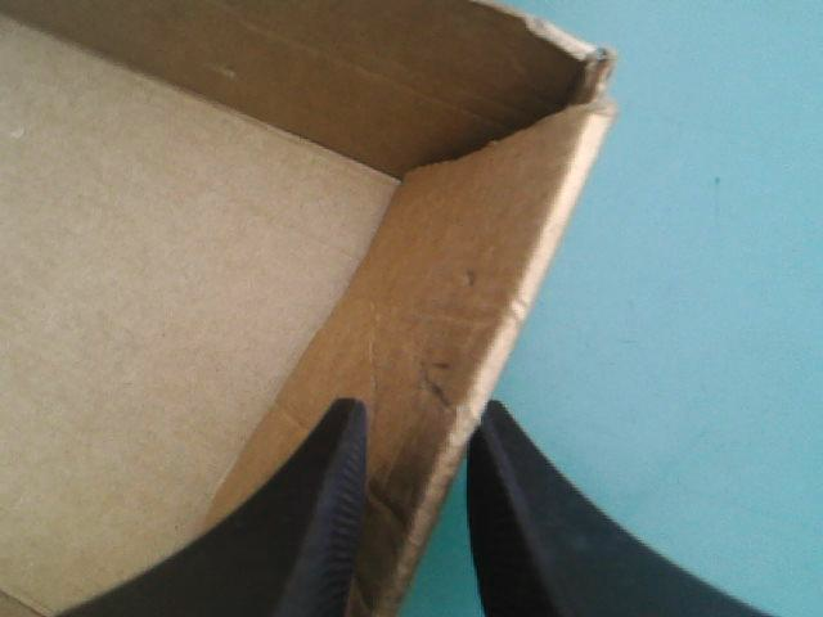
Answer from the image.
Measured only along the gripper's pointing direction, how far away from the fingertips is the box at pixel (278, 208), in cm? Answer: Estimated 11.0 centimeters.
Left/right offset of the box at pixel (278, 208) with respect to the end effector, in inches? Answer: Probably 1.9 inches left.
